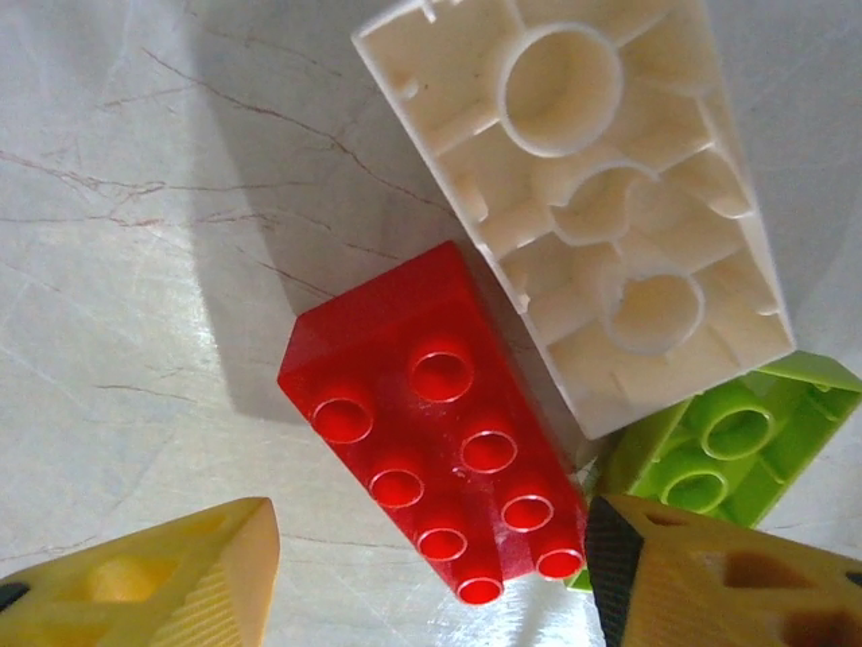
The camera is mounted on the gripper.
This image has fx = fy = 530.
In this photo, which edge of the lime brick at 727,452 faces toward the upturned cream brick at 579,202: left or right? Left.
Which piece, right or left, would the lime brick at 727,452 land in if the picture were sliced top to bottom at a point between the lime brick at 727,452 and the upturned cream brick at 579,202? Right.
